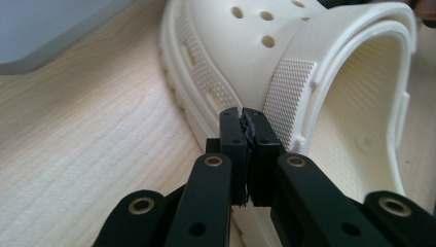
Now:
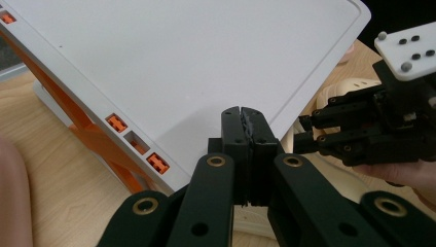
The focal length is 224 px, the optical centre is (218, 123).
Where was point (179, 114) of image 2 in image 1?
out of view
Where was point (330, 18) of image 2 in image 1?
out of view
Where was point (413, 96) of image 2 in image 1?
out of view
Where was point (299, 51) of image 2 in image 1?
out of view
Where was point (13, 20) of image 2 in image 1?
out of view
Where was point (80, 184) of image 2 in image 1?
out of view
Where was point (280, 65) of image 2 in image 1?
out of view
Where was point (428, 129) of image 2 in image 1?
out of view
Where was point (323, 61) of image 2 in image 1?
out of view
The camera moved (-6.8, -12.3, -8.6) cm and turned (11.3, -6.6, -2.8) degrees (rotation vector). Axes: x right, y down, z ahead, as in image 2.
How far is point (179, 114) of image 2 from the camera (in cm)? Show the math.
Same point in image 1: out of view, so can't triangulate
Depth ≈ 11.3 cm
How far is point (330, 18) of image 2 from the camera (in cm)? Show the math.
Same point in image 1: out of view, so can't triangulate
Depth ≈ 18.7 cm
